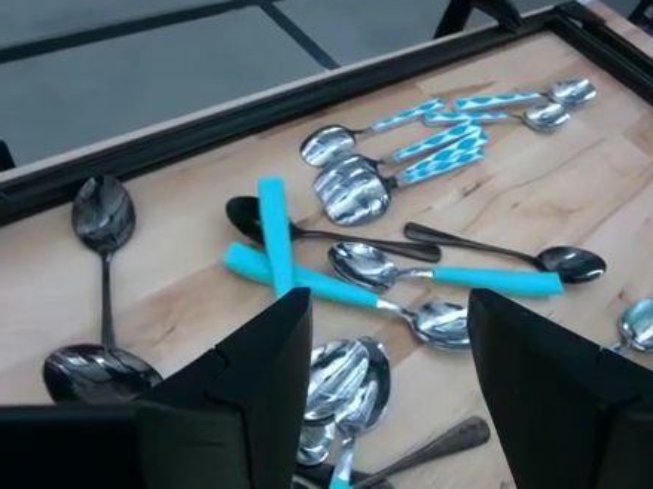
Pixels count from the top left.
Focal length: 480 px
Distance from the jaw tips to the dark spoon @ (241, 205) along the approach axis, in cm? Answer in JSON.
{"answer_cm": 23.2}
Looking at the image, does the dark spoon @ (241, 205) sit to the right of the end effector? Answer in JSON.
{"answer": false}
